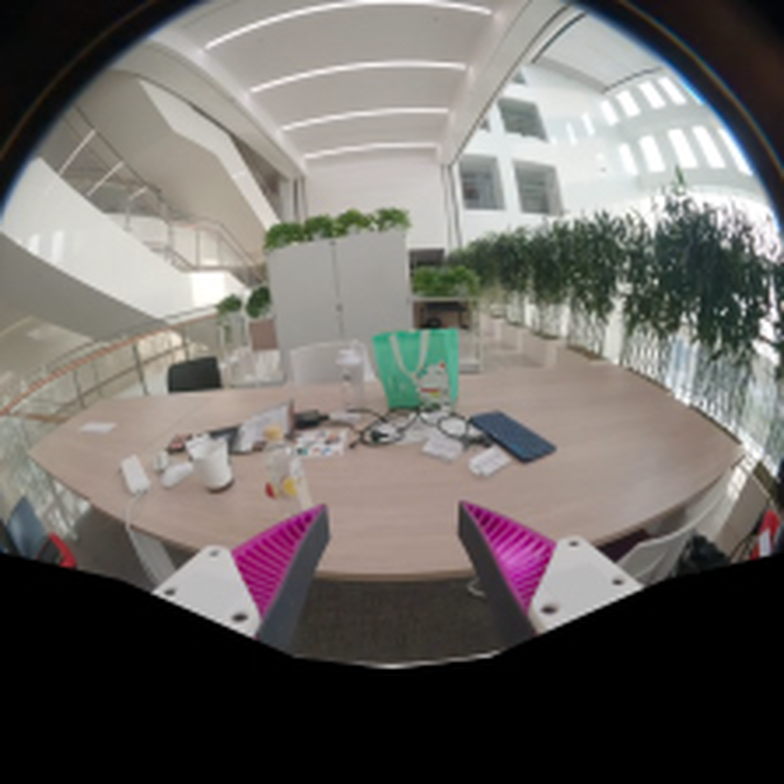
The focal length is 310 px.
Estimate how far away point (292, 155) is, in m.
5.770
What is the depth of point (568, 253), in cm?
271.5
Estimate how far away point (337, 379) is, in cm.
146.6
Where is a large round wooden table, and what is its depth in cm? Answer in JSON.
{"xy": [386, 491], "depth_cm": 63.2}
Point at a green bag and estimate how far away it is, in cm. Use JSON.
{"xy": [421, 365], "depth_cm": 97.6}
